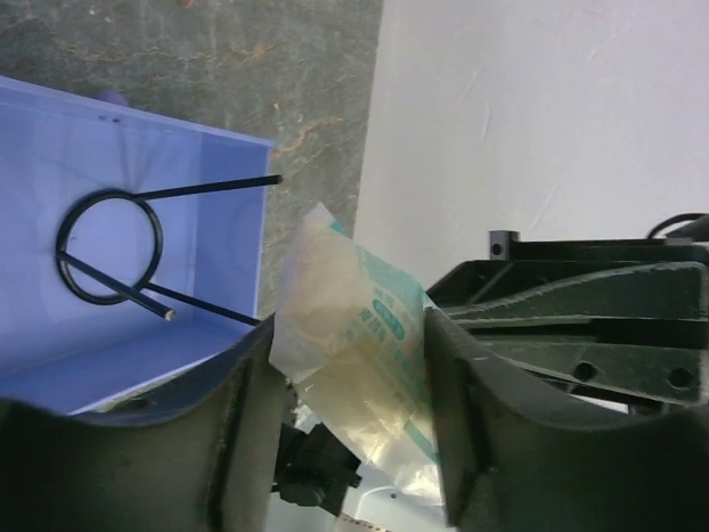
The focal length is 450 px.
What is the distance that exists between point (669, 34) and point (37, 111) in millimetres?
670

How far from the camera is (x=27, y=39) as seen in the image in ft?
0.82

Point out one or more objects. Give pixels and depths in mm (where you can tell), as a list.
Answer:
- thin black looped wire (159, 236)
- packet (355, 355): 122 mm

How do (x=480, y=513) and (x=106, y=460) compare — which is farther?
(x=480, y=513)

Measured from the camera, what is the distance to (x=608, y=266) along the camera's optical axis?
0.594 ft

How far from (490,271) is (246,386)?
0.473 ft

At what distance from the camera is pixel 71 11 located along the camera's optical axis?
26.8cm

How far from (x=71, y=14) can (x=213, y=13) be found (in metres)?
0.12

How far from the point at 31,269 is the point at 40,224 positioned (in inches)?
1.09

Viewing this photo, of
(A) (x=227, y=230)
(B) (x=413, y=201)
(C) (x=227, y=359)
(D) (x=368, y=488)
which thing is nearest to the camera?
(C) (x=227, y=359)

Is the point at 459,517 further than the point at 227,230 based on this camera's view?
No

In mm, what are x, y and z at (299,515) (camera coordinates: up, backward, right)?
(-376, -669, -83)

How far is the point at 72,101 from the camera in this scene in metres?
0.20

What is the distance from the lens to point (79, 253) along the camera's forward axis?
0.974 ft

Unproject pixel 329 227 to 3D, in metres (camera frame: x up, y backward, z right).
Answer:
(0.012, -0.136, -0.007)

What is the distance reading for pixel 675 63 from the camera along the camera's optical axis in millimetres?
543

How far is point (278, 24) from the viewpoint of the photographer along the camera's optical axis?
0.44 metres

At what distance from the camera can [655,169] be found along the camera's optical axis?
568 mm
